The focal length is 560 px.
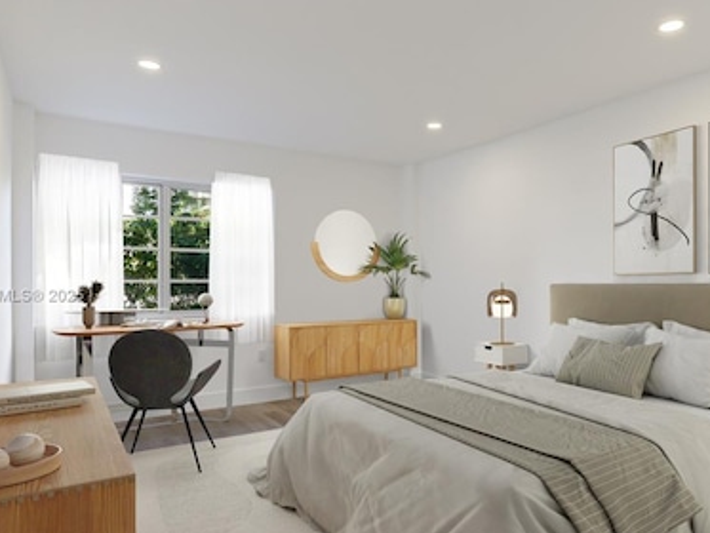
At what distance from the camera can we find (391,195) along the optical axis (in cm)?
657

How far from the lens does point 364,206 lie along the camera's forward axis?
6405 mm

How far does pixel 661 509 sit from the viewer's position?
1764 mm

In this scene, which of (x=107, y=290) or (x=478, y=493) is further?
(x=107, y=290)

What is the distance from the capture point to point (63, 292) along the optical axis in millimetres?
4990

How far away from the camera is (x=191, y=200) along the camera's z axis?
5.74 meters

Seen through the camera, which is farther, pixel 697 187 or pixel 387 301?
pixel 387 301

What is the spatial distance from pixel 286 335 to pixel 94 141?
2.30 m

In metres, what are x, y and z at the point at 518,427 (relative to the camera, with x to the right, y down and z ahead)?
(0.70, 0.68, 2.26)

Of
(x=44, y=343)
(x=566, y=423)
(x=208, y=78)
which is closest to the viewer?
(x=566, y=423)

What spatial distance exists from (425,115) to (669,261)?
7.32 feet

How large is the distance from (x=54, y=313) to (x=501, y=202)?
3889 mm

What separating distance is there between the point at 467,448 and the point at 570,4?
85.4 inches

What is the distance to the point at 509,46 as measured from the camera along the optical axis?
322cm

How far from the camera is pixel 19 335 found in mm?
4718

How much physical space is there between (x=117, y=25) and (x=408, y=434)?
104 inches

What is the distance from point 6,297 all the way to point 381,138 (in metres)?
3.17

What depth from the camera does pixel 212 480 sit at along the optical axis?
3.53 meters

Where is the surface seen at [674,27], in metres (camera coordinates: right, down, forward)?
(1.71, -1.28, 2.82)

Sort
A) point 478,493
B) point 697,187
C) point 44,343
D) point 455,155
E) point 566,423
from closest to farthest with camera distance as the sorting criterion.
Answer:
point 478,493 → point 566,423 → point 697,187 → point 44,343 → point 455,155

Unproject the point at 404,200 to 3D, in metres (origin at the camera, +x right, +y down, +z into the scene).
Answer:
(0.61, -0.75, 6.56)

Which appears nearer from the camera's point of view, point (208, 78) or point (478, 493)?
point (478, 493)

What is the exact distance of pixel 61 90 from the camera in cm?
443
